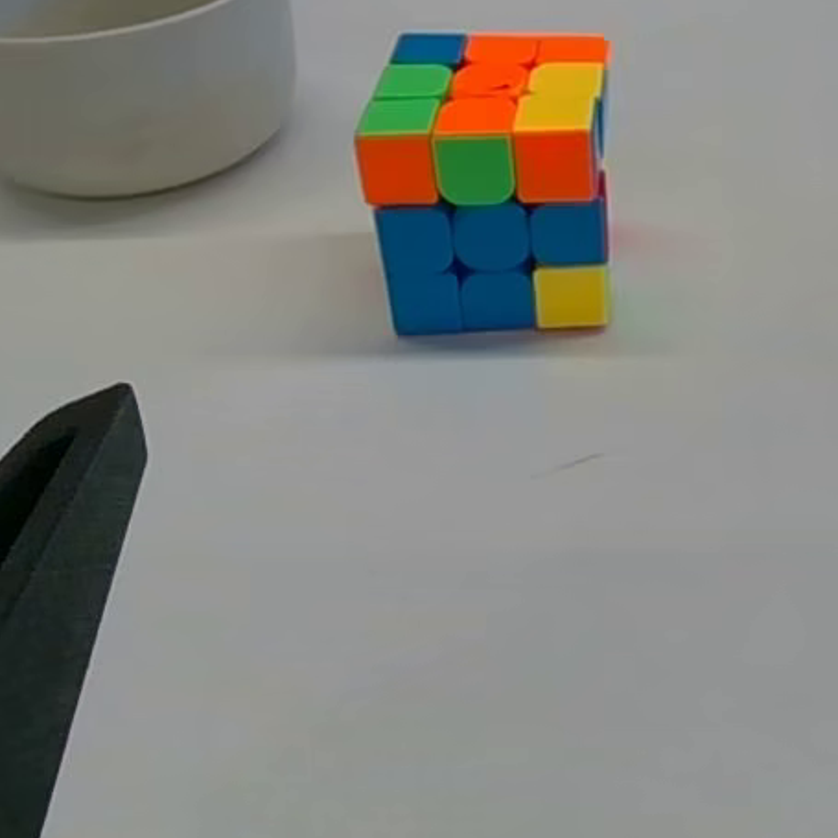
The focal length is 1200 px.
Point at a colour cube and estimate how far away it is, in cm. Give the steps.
Position in the image: (481, 115)
Edge pixels: (482, 34), (482, 328)
Span in pixels = 328 - 34 = 294 px
True span: about 7.5 cm
Depth = focal length * true span / span in pixels = 1200 * 7.5 / 294 = 30.6 cm
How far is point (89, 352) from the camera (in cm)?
31.6
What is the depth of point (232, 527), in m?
0.264
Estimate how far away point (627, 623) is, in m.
0.239
